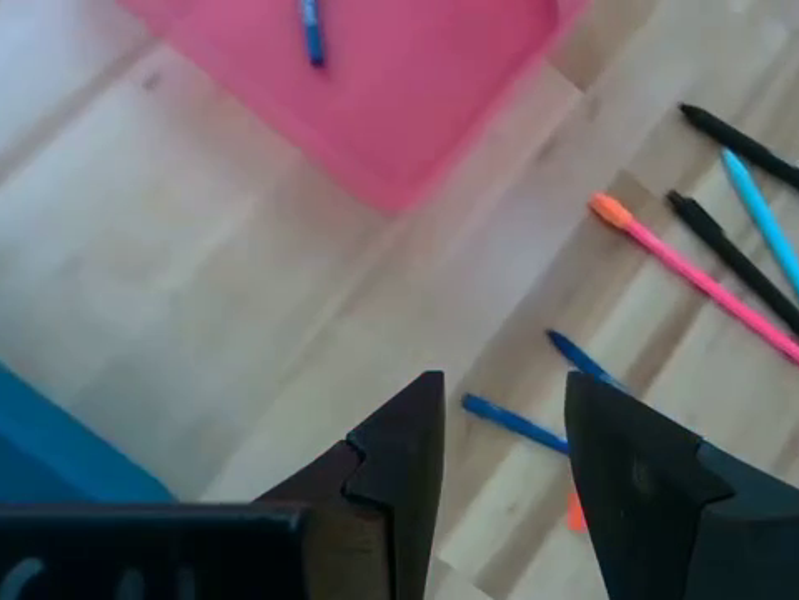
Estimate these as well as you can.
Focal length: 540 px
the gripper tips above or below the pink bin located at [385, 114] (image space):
Below.
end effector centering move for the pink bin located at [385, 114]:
Left: 5.3 centimeters, up: 5.3 centimeters.
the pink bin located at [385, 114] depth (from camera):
28.6 centimeters.
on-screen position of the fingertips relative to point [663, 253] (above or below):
Below.
